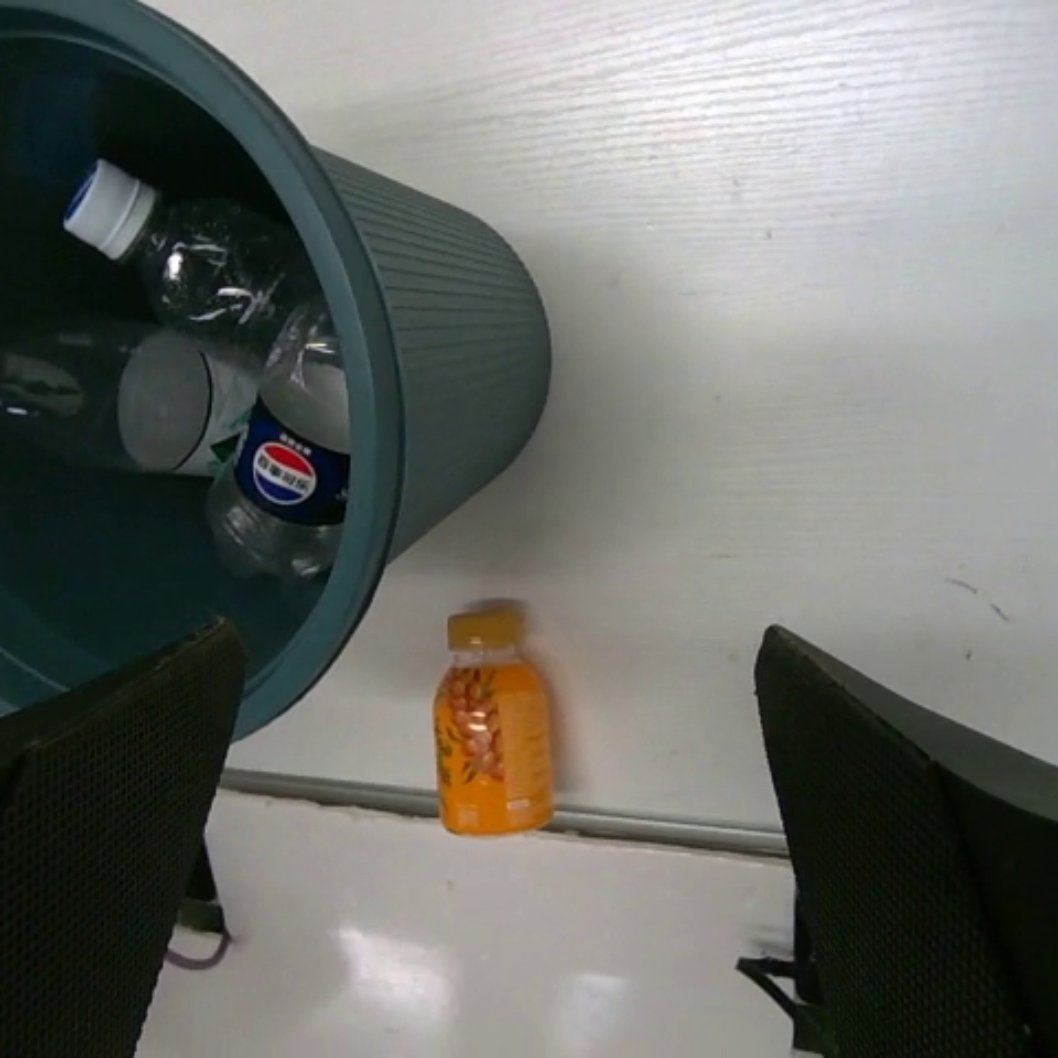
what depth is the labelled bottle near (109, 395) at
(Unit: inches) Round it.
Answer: Its depth is about 13 inches.
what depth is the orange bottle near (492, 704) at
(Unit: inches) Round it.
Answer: Its depth is about 18 inches.
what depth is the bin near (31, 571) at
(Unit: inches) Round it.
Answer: Its depth is about 13 inches.
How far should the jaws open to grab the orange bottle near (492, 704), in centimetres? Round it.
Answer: 6 centimetres
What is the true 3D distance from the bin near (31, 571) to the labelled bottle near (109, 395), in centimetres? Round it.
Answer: I'd say 8 centimetres.
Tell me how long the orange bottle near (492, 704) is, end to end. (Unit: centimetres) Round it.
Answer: I'd say 12 centimetres.
